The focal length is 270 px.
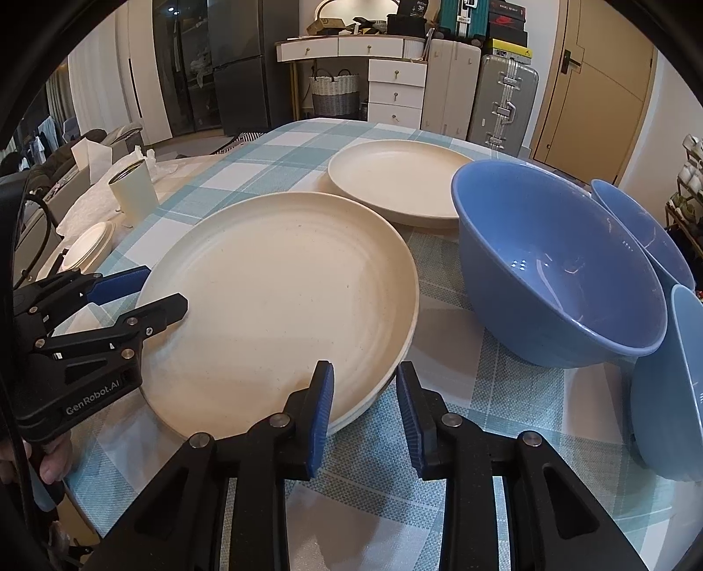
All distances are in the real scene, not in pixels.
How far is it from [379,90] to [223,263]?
1.91 metres

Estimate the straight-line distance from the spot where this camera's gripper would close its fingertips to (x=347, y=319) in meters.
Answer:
0.05

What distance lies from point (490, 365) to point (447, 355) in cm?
3.4

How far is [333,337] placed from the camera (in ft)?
0.55

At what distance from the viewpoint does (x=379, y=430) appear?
0.15 m

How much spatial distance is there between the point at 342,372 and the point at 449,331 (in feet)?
0.29

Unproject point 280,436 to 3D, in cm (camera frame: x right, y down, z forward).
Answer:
(-2.4, 3.8, 6.8)

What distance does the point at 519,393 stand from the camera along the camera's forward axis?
0.16 metres

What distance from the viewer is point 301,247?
8.40 inches

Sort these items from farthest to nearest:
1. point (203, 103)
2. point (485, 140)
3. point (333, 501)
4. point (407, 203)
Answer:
point (203, 103) > point (485, 140) > point (407, 203) > point (333, 501)

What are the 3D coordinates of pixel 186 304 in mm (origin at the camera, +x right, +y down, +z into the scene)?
(-132, 1, 170)

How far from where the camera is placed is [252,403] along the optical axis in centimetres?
13.9

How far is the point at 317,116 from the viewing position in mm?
1719

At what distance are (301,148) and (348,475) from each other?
0.46 meters

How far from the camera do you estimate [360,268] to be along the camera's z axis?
0.648 ft

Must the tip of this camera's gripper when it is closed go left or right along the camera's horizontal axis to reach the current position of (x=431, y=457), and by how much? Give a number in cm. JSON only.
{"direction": "right", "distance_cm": 1.8}

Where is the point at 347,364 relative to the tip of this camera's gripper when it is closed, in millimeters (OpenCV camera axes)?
(-11, -1, 25)

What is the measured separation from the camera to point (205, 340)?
0.17 m

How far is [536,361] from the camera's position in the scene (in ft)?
0.46

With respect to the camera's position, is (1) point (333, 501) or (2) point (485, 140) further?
(2) point (485, 140)

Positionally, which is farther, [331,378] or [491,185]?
[491,185]

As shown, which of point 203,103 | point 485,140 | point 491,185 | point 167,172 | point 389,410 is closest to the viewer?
point 389,410

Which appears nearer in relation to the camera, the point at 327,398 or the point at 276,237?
the point at 327,398

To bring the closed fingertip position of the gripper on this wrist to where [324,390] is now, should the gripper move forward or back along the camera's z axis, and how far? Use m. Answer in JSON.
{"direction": "back", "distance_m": 0.036}

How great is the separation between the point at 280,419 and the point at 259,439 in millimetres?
11

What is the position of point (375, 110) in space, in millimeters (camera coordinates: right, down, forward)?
(81, -1385, 1563)

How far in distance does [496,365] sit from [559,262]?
126 millimetres
